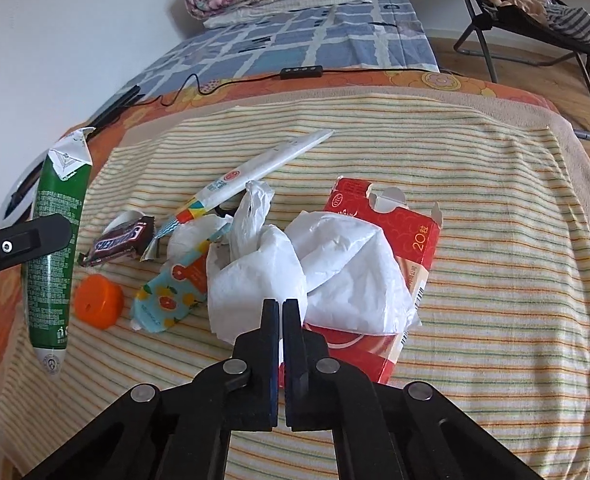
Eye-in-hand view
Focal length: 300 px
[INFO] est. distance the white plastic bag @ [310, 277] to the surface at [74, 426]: 23.8 centimetres
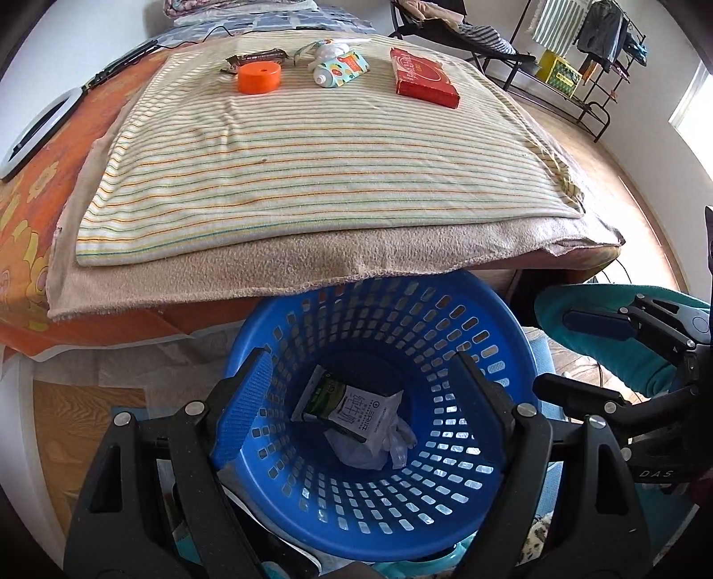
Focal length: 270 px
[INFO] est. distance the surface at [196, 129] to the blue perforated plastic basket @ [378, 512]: 37.0 centimetres
